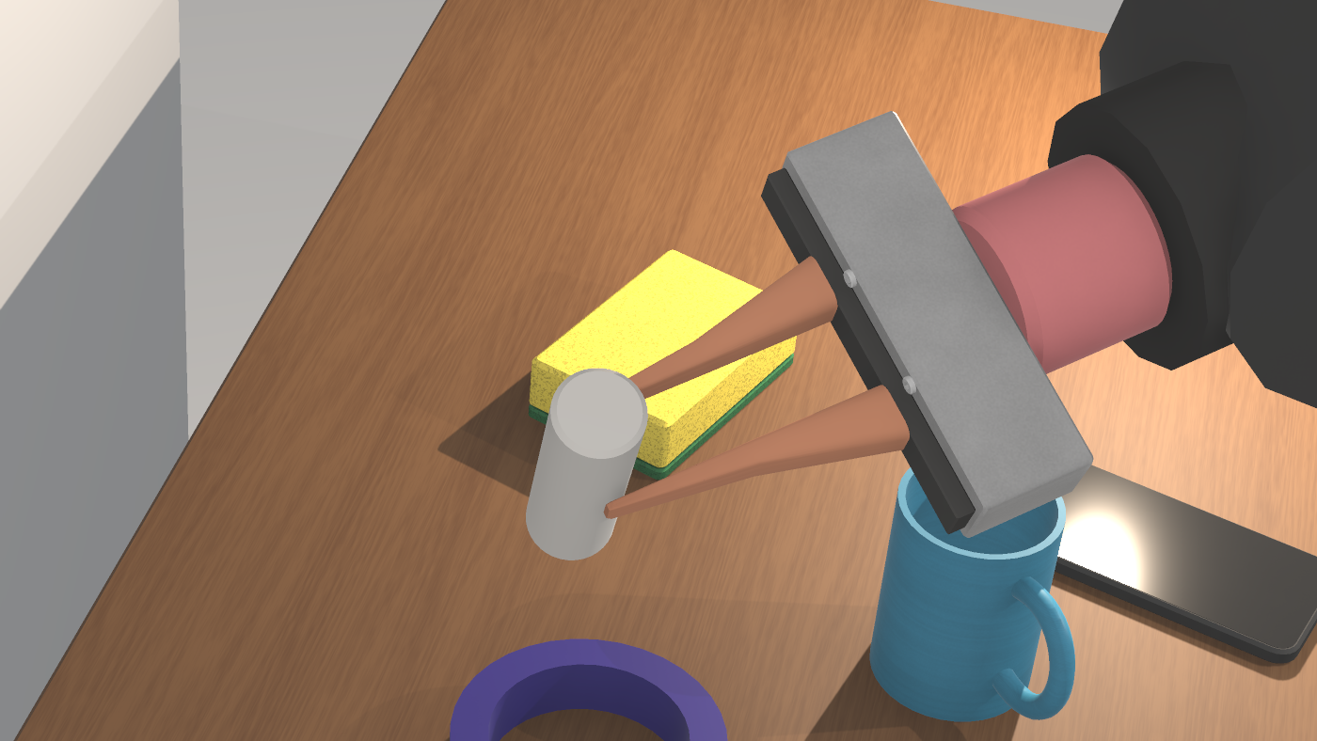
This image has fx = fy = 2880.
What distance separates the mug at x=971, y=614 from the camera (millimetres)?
1103mm.
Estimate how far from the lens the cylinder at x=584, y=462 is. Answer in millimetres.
720mm.
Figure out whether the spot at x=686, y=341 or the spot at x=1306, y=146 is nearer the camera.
The spot at x=1306, y=146.
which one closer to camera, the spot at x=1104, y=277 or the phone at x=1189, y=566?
The spot at x=1104, y=277.
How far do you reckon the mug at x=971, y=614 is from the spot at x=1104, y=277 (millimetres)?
350mm.
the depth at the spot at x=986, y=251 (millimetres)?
776mm.
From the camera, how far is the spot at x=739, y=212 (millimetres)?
1406mm.
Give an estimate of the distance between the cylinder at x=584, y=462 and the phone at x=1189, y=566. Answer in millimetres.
551mm.
